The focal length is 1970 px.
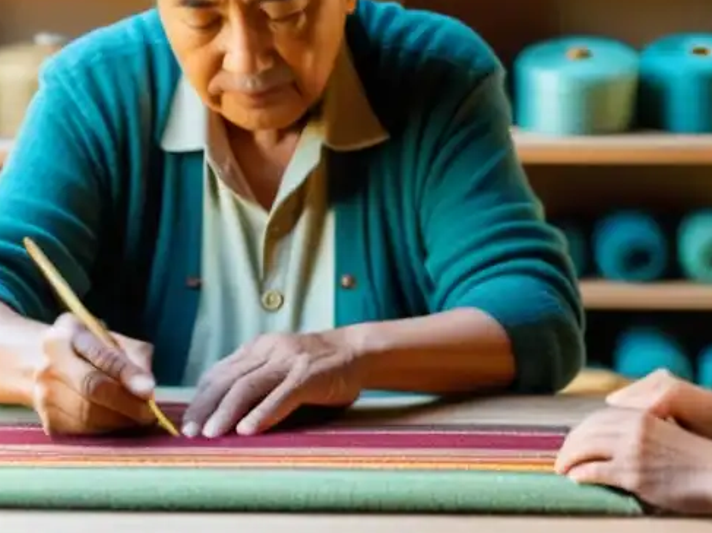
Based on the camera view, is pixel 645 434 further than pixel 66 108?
No

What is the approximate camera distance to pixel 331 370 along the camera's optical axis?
1727 mm

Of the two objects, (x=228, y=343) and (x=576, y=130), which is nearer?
(x=228, y=343)

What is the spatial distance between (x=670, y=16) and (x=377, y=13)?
6.87 ft

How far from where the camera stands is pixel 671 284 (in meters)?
3.83

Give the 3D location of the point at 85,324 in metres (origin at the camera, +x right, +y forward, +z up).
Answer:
(-0.23, 1.71, -0.05)

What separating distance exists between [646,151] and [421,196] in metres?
1.77

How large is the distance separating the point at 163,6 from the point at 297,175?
0.71 ft

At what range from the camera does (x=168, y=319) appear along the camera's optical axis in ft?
6.56

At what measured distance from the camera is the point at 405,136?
1.98 m

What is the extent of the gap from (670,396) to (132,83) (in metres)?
0.65

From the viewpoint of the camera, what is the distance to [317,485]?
1504 millimetres

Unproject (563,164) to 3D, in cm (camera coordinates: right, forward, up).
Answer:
(43, 407, 21)

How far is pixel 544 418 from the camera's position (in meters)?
1.70

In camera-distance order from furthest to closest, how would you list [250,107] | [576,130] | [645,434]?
[576,130] > [250,107] > [645,434]

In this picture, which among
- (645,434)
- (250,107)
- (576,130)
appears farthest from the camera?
(576,130)

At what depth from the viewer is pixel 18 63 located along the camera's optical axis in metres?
3.79

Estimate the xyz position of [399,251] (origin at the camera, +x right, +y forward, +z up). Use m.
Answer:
(0.04, 1.99, 0.01)

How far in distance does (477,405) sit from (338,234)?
29cm

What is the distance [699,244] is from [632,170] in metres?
0.36

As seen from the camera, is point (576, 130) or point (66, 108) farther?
point (576, 130)

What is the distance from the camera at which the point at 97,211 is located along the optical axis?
77.5 inches

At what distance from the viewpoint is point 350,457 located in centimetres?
158
